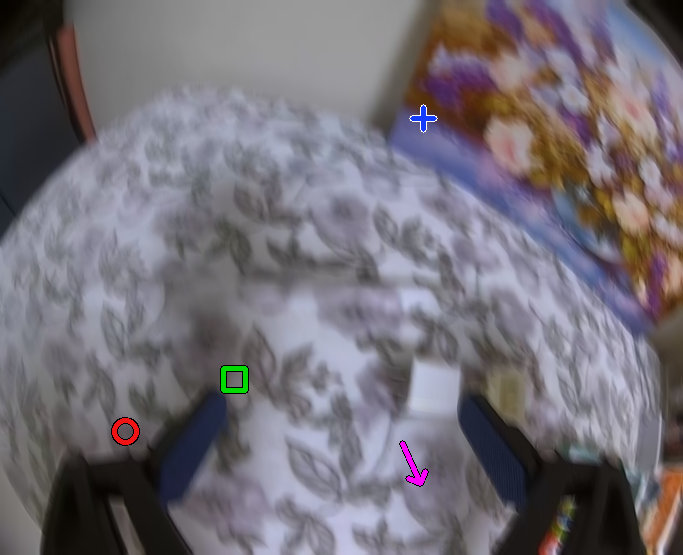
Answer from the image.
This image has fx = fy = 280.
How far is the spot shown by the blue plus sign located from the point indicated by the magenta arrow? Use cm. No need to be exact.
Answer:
It comes to 40 cm.
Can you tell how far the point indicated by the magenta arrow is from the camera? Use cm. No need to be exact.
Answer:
Roughly 17 cm from the viewpoint.
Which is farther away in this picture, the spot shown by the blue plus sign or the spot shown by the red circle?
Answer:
Farther: the spot shown by the blue plus sign
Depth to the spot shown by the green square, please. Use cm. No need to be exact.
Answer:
About 19 cm.
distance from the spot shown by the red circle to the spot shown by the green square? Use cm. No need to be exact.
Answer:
About 11 cm apart.
